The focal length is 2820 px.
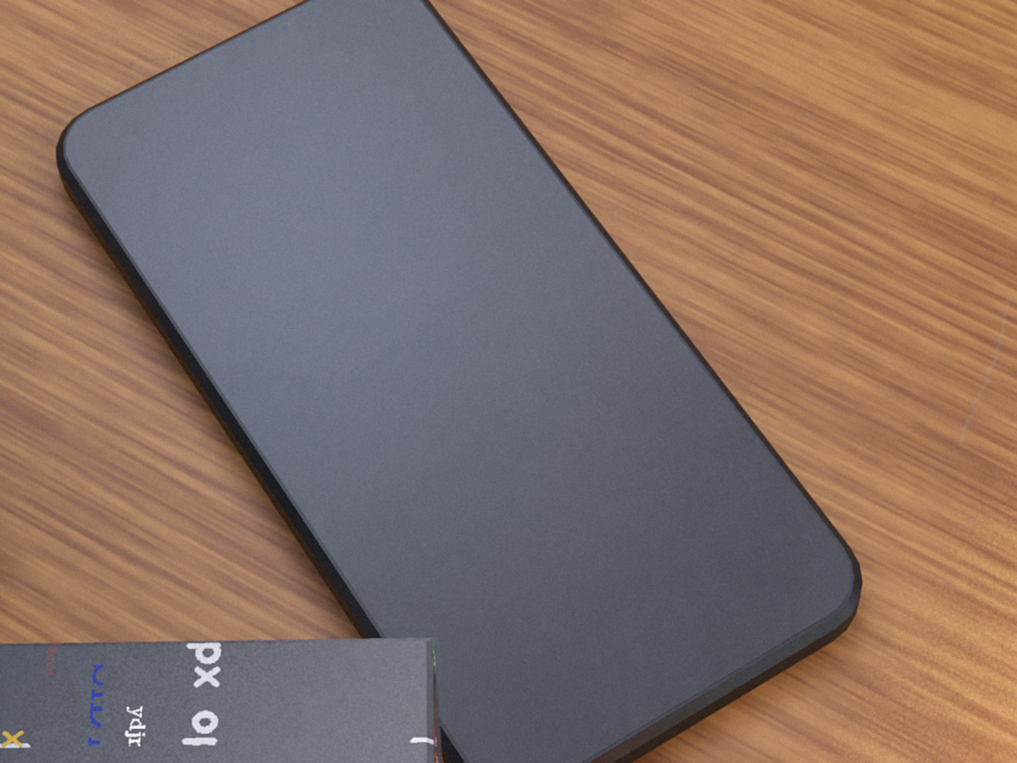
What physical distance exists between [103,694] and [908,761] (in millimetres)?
148

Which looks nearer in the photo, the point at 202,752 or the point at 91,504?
the point at 202,752

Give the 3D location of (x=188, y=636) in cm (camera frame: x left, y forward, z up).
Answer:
(5.2, 45.4, -4.1)

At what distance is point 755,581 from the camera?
449 millimetres

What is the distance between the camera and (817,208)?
1.620ft

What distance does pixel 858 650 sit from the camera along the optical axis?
0.452 meters

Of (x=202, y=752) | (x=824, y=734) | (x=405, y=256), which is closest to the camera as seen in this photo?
(x=202, y=752)

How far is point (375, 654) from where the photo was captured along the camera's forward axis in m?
0.352

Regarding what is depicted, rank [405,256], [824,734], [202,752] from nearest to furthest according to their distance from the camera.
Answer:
1. [202,752]
2. [824,734]
3. [405,256]

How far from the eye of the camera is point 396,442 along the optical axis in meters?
0.462

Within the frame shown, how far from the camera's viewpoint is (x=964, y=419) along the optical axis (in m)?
0.473

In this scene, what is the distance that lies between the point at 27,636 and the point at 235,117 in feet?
0.329

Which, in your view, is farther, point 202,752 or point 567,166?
point 567,166

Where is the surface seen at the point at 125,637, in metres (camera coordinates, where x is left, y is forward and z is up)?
(0.062, 0.454, -0.041)

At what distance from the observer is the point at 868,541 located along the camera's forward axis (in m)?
0.462

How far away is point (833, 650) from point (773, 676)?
0.45 inches

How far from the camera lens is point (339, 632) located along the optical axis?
454 millimetres

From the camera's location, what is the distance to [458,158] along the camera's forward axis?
0.490 meters

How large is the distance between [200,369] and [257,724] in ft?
0.433

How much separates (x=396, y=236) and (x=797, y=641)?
0.326 ft

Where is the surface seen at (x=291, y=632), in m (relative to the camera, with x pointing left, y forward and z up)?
(0.035, 0.455, -0.040)

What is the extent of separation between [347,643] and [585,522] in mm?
108

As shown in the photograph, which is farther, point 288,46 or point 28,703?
point 288,46
